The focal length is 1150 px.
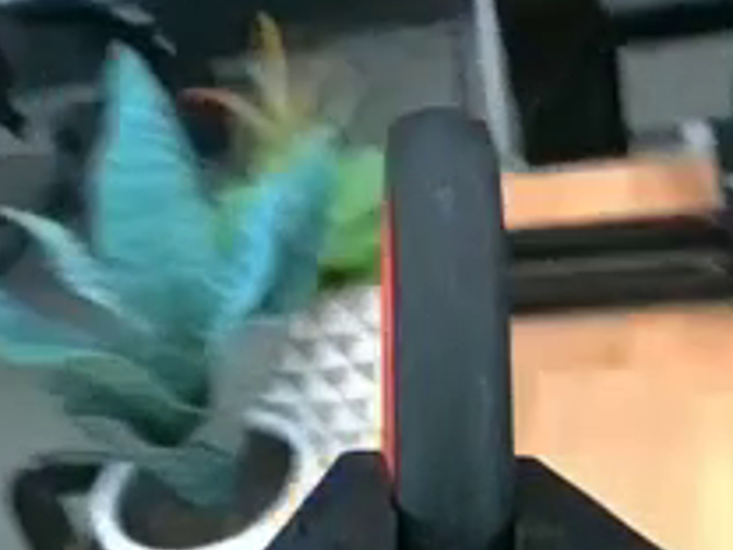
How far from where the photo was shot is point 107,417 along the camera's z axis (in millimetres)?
433

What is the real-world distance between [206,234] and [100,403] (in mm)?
94

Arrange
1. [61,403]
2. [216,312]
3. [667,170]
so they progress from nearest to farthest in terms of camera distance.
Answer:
[61,403] → [216,312] → [667,170]

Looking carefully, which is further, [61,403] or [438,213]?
[61,403]

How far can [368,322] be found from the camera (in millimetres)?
505

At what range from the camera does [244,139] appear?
0.560 metres

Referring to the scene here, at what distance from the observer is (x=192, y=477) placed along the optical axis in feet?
1.584

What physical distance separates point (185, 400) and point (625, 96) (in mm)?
623

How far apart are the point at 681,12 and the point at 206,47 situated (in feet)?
1.268

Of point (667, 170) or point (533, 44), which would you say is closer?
point (667, 170)

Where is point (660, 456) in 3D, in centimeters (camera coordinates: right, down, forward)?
(14.1, 8.8, 55.7)

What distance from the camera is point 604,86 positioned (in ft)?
3.147

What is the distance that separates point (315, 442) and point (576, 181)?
0.332 metres

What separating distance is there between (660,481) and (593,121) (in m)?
0.488

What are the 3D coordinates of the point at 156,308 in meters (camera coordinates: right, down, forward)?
(-0.087, 0.014, 0.468)

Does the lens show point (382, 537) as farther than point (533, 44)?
No

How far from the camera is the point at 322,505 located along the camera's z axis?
0.090 meters

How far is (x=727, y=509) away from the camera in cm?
51.9

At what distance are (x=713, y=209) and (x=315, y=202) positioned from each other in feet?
1.101

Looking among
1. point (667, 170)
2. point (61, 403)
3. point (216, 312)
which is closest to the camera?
point (61, 403)

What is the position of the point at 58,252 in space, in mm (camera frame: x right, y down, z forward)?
(-122, -9, 444)

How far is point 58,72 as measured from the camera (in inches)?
134.51

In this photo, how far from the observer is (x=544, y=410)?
23.74 inches
